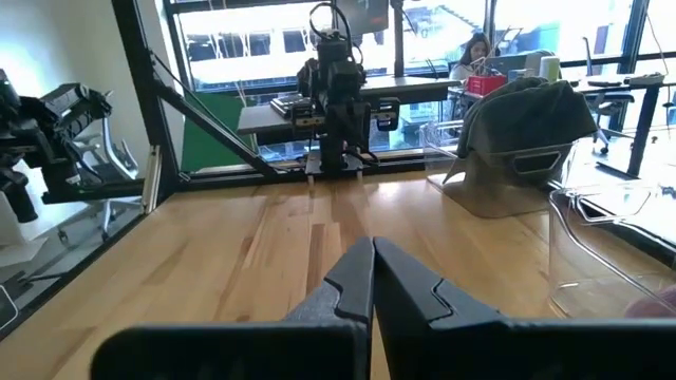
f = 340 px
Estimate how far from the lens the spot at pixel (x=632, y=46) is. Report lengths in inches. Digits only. 145.6
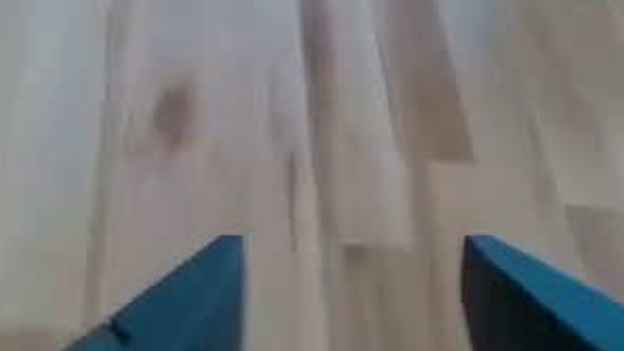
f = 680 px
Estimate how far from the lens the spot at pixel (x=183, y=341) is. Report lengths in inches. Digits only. 2.7
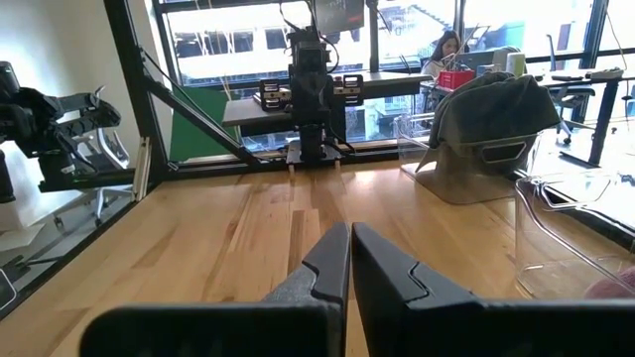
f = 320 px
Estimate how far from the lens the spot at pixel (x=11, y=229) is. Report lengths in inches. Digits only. 89.8
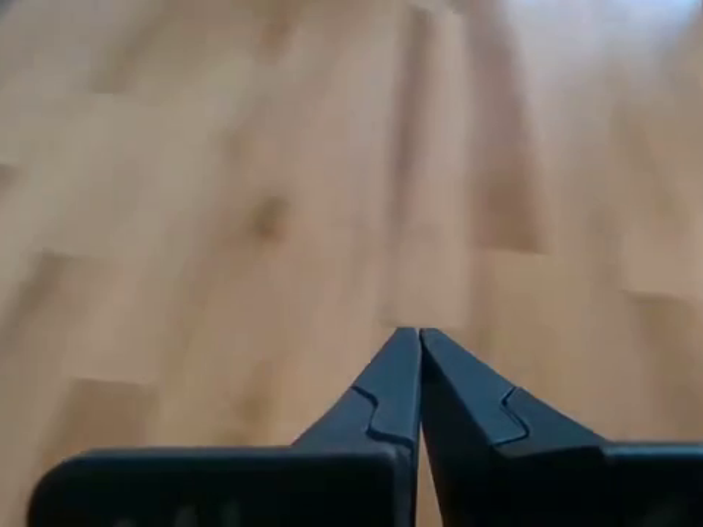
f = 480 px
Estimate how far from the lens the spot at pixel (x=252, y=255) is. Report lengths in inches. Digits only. 9.9
